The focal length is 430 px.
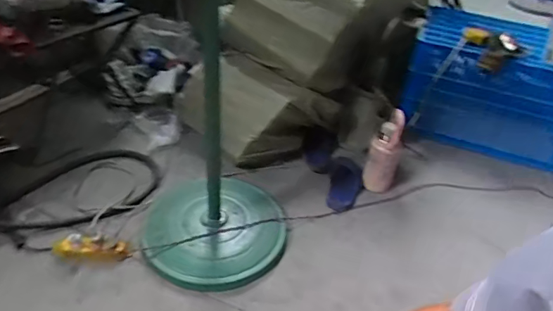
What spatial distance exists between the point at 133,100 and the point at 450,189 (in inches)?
50.77

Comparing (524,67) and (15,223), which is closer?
(15,223)

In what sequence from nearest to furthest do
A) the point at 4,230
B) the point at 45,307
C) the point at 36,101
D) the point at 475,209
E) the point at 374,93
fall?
the point at 45,307 → the point at 4,230 → the point at 36,101 → the point at 475,209 → the point at 374,93

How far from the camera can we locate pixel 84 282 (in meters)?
1.127

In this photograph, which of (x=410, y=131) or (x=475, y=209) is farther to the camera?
(x=410, y=131)

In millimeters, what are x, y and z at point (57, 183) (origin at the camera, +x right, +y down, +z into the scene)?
(-728, 95, 1443)

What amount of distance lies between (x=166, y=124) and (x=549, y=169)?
5.045 feet

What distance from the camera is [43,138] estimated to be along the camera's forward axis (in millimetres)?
1437

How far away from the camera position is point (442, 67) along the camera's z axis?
5.665 ft

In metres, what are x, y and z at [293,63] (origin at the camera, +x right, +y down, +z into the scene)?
(0.061, -0.324, 1.533)

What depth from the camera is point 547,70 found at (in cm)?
164.1

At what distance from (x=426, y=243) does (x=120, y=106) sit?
4.160 feet

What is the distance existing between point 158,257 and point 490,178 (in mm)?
1295

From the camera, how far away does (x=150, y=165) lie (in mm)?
1489

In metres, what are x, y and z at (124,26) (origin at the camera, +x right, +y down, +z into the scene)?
(-0.616, -0.522, 1.757)

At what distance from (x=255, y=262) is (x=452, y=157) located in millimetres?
1047

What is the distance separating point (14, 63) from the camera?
4.010 feet

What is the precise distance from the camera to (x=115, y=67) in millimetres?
1829

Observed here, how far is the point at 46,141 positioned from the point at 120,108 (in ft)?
1.211

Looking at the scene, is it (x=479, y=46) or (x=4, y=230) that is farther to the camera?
(x=479, y=46)

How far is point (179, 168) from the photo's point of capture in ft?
4.825

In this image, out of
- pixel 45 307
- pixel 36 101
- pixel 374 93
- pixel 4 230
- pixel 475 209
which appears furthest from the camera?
pixel 374 93

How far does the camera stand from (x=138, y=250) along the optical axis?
1165 mm
